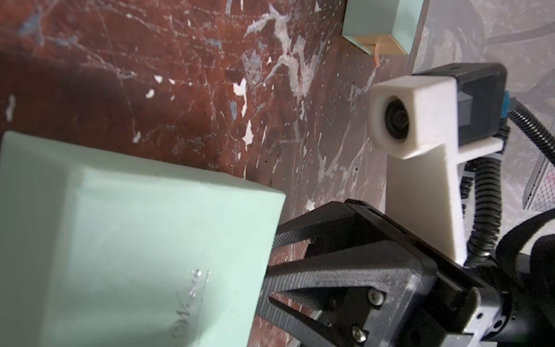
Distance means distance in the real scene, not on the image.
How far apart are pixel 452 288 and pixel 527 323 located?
86mm

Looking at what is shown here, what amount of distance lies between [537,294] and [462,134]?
0.097 metres

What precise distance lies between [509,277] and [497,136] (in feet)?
0.282

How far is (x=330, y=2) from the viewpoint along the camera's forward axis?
21.7cm

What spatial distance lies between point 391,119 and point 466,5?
565 mm

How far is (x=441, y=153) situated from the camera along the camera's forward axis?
0.149m

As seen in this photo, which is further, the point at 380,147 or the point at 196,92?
the point at 380,147

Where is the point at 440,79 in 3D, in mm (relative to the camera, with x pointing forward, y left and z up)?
(140, -65, 35)

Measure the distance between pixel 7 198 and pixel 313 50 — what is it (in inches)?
7.45

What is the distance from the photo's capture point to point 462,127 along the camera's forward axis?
0.482 feet

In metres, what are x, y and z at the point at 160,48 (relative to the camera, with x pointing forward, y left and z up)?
(0.100, 0.041, 0.040)

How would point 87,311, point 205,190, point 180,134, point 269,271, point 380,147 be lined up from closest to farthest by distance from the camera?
point 87,311 < point 205,190 < point 180,134 < point 269,271 < point 380,147

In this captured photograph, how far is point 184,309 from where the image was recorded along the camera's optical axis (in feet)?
0.270

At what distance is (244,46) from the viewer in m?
0.142

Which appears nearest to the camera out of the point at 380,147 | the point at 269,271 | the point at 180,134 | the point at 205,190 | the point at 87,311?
the point at 87,311

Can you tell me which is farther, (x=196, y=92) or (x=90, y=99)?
(x=196, y=92)

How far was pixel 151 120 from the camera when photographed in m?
0.102

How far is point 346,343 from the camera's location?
0.154 m

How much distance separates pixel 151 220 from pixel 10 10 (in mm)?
55

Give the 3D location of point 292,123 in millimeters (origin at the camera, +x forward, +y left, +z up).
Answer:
(206, -8, 30)

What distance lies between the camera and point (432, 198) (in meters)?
0.164

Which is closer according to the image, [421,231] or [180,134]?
[180,134]

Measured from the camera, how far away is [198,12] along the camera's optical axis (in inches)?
4.43
